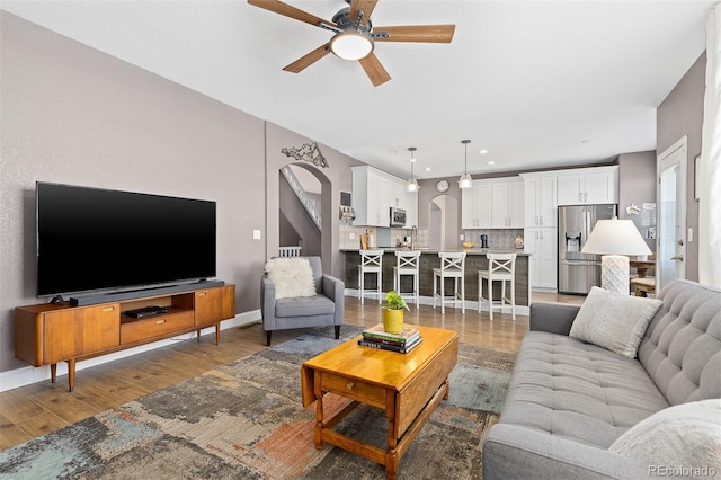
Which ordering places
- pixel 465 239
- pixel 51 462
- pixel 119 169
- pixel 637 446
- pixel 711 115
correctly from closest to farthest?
pixel 637 446, pixel 51 462, pixel 711 115, pixel 119 169, pixel 465 239

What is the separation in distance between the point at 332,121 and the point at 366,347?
347 cm

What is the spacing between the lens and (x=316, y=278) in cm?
418

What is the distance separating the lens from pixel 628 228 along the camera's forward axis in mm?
2699

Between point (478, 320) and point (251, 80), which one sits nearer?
point (251, 80)

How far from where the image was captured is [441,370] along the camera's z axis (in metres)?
2.08

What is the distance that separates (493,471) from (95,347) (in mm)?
2894

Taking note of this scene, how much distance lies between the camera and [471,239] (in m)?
8.48

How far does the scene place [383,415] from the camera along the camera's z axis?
2113 millimetres

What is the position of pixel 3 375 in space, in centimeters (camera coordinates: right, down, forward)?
(-261, 100, 249)

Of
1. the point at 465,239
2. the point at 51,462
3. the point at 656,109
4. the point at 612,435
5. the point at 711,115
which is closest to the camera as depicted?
the point at 612,435

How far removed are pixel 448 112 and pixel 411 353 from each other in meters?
3.31

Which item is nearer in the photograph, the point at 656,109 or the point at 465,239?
the point at 656,109

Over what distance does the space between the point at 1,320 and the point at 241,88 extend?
2.85m

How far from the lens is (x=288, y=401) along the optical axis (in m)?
2.32

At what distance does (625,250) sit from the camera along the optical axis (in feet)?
8.66

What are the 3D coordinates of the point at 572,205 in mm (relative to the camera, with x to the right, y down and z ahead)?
(4278, -692, 6836)

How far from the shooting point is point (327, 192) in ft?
20.1

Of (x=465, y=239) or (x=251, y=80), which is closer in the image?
(x=251, y=80)

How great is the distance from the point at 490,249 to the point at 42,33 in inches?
301

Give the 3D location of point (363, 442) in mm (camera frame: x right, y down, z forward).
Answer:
(15, 1095, 1838)

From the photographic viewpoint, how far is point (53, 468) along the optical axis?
167 centimetres

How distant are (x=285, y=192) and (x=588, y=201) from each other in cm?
601
